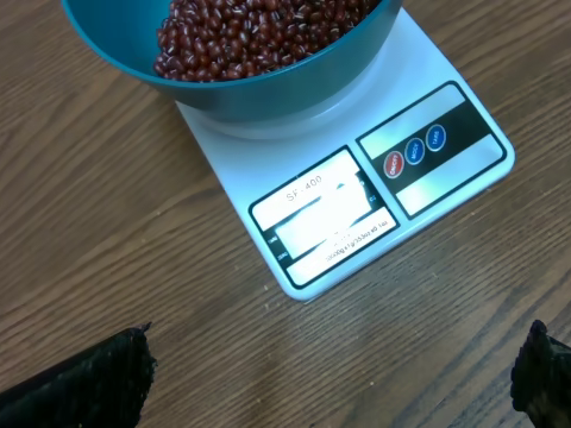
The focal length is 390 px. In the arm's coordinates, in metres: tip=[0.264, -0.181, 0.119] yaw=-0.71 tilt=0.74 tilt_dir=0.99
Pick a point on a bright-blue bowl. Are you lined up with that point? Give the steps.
Bright-blue bowl: pixel (115, 24)
Going straight down, the gripper lands at: (364, 337)
Error right in the image ≈ -0.118 m
Error up in the image ≈ 0.149 m
Image right, in the arm's axes = (cos(yaw), sin(yaw)) = (cos(-0.71), sin(-0.71)) = (0.758, -0.652)
Image up, in the arm's axes = (-sin(yaw), cos(yaw)) = (0.652, 0.758)
Move = error right · image right + error up · image up = -0.118 · (0.758, -0.652) + 0.149 · (0.652, 0.758) = (0.008, 0.190) m
Target = tip + move = (0.264, -0.181) + (0.008, 0.190) = (0.272, 0.009) m
Distance to move = √(0.008² + 0.190²) = 0.190 m
Lined up (within 0.02 m)? 0.190 ≥ 0.02, so no
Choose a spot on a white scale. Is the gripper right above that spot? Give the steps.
White scale: pixel (343, 174)
Going straight down, the gripper lands at: (364, 337)
Error right in the image ≈ -0.010 m
Error up in the image ≈ 0.089 m
Image right, in the arm's axes = (cos(yaw), sin(yaw)) = (cos(-0.71), sin(-0.71)) = (0.758, -0.652)
Image up, in the arm's axes = (-sin(yaw), cos(yaw)) = (0.652, 0.758)
Move = error right · image right + error up · image up = -0.010 · (0.758, -0.652) + 0.089 · (0.652, 0.758) = (0.050, 0.074) m
Target = tip + move = (0.264, -0.181) + (0.050, 0.074) = (0.314, -0.107) m
Distance to move = √(0.050² + 0.074²) = 0.089 m
Lined up (within 0.02 m)? 0.089 ≥ 0.02, so no
